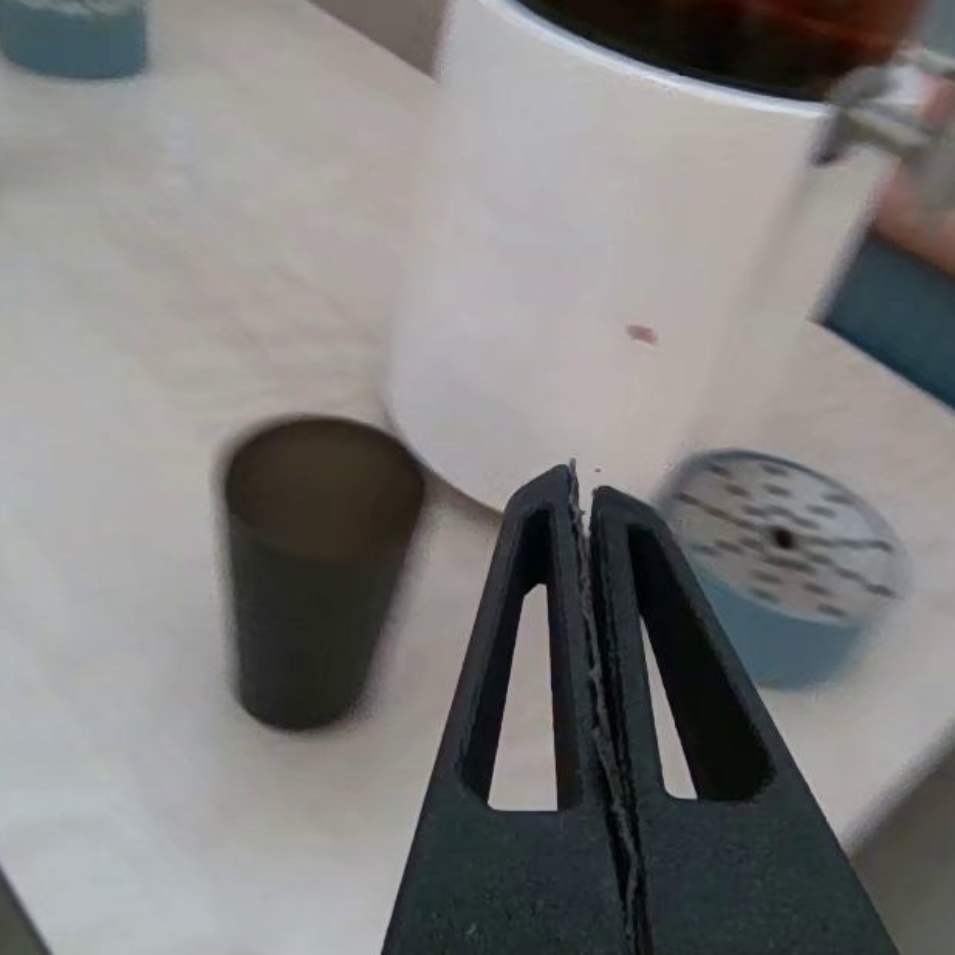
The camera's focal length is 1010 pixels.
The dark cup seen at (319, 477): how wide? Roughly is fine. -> Roughly 6 centimetres.
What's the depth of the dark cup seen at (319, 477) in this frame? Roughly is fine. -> Roughly 39 centimetres.
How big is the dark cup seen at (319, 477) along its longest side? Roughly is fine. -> Roughly 12 centimetres.
